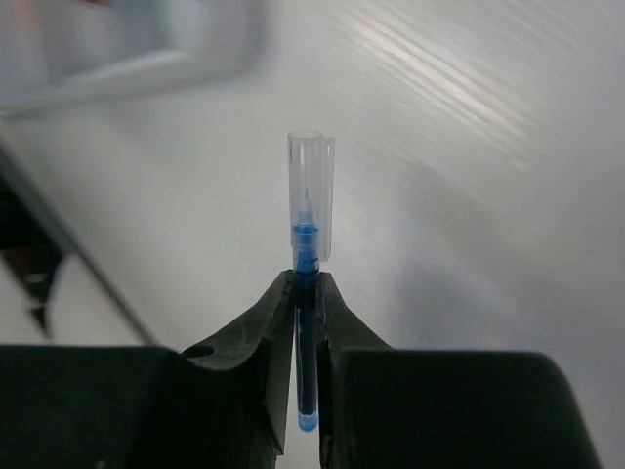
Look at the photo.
range to the spot at pixel (512, 148) (cm)	17
3D distance between the spot at pixel (461, 49) and the spot at pixel (561, 55) (cm)	4
the spot at pixel (328, 316) ↔ the spot at pixel (358, 60) distance (cm)	15
the spot at pixel (146, 328) compared to the spot at pixel (590, 378), nearer	spot at pixel (590, 378)
the spot at pixel (561, 55) z-depth (cm)	16
